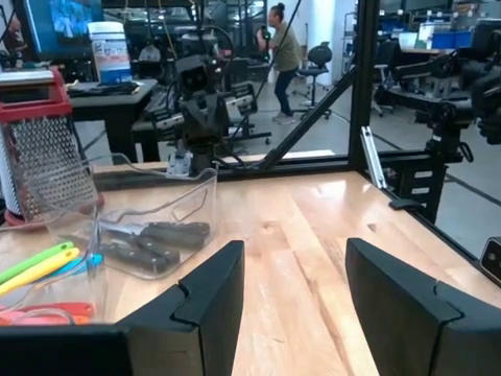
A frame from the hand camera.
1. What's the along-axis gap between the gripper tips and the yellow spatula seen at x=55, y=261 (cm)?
21.6
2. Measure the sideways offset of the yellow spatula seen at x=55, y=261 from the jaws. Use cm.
23.2 to the left
